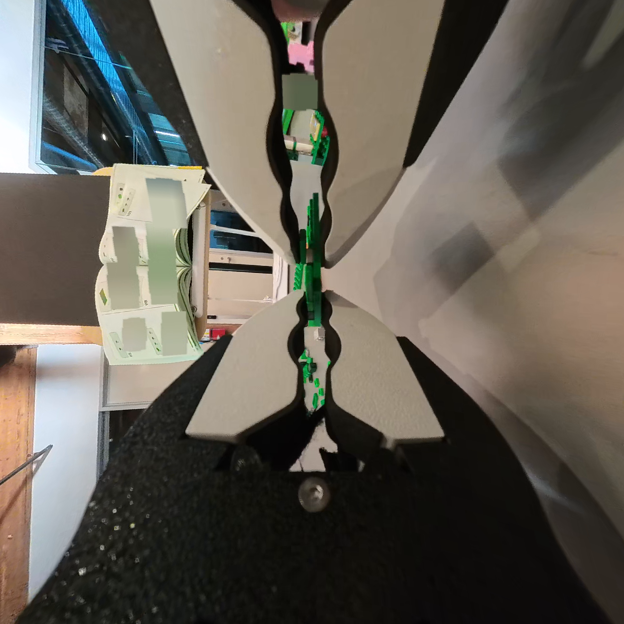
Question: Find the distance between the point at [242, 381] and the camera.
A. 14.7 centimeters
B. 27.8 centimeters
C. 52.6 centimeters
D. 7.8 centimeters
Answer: D.

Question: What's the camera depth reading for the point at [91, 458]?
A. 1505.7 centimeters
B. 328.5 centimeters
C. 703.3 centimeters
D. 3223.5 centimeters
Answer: B.

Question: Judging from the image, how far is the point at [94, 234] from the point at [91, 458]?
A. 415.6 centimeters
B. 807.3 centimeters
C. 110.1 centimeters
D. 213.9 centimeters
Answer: A.

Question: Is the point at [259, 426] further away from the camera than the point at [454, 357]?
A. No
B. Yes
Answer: A.

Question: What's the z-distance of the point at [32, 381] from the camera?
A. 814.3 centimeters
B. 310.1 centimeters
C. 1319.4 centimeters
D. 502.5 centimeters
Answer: B.

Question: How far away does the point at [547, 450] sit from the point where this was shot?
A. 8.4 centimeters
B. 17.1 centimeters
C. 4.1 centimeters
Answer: A.

